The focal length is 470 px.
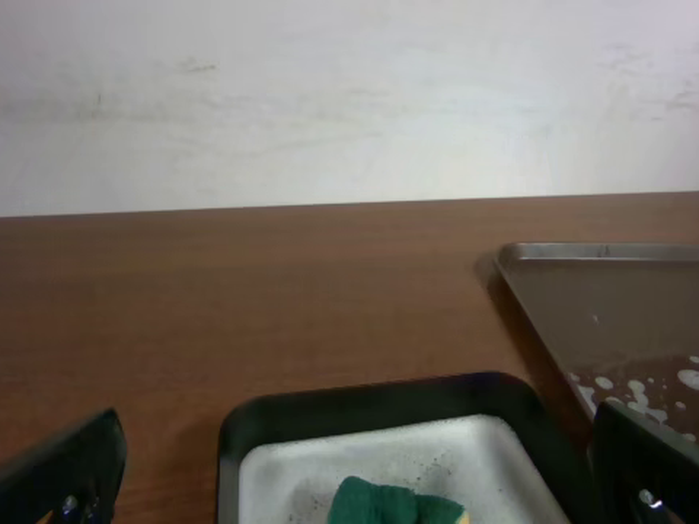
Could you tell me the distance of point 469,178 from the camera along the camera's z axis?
0.651m

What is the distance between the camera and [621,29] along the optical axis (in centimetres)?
59.1

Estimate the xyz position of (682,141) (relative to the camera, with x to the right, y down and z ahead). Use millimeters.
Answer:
(496, -179, 685)

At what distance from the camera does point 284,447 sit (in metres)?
0.287

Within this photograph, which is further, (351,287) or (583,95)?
(583,95)

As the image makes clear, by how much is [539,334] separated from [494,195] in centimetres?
33.1

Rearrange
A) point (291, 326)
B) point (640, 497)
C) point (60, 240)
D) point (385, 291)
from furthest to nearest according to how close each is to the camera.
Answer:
point (60, 240) > point (385, 291) > point (291, 326) > point (640, 497)

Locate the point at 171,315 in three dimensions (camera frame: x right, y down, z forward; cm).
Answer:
(-15.4, 4.6, 41.1)

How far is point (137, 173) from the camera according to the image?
1.863ft

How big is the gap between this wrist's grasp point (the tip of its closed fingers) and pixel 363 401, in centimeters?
20.6

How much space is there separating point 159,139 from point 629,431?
57.0 centimetres

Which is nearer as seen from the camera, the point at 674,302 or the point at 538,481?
the point at 538,481

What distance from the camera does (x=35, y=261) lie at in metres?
0.481

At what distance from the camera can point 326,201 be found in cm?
62.9

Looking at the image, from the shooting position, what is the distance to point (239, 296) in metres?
0.439

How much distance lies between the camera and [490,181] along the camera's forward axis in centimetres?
66.0

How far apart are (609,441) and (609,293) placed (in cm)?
42.7

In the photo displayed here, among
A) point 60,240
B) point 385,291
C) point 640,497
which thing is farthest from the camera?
point 60,240

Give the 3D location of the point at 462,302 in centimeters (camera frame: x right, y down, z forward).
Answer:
(10.6, 3.8, 44.2)

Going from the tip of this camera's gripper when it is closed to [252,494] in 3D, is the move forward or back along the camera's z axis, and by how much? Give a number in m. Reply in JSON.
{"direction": "forward", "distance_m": 0.165}

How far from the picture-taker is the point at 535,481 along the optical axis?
268 millimetres

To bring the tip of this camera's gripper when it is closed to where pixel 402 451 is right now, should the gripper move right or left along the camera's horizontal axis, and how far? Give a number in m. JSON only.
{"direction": "right", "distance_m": 0.031}

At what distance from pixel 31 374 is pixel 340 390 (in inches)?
9.02

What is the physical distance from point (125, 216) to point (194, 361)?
0.982ft

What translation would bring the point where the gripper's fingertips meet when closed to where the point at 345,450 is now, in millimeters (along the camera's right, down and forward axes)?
(-4, 81, 191)

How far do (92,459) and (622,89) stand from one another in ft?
2.423

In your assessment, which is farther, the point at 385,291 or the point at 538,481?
the point at 385,291
